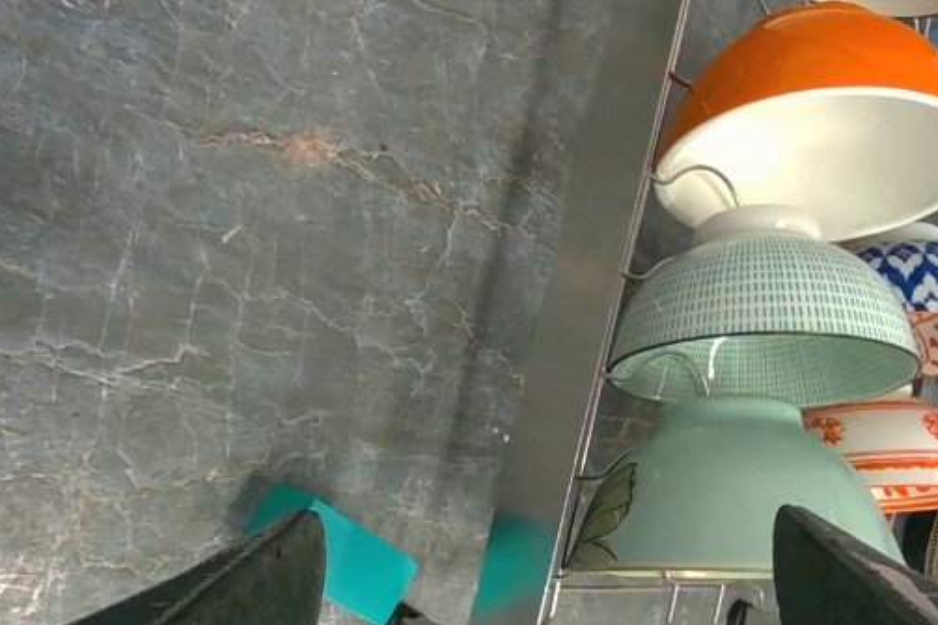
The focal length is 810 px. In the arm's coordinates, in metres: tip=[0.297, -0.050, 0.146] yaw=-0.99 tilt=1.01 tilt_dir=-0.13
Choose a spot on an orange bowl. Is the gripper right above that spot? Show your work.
Orange bowl: at (825, 138)
Going straight down, the gripper lands at: (218, 427)
Error right in the picture: about 0.206 m
Error up in the picture: about 0.096 m
Picture right, in the arm's axes = (cos(yaw), sin(yaw)) = (cos(-0.99), sin(-0.99)) = (0.549, -0.836)
Picture up, in the arm's axes = (-sin(yaw), cos(yaw)) = (0.836, 0.549)
Move = error right * picture right + error up * picture up = 0.206 * (0.549, -0.836) + 0.096 * (0.836, 0.549) = (0.193, -0.120) m
Target = tip + move = (0.297, -0.050) + (0.193, -0.120) = (0.490, -0.170) m
Distance to move = sqrt(0.193^2 + (-0.120)^2) = 0.227 m
Lined up (within 0.02 m)? 0.227 >= 0.02, so no
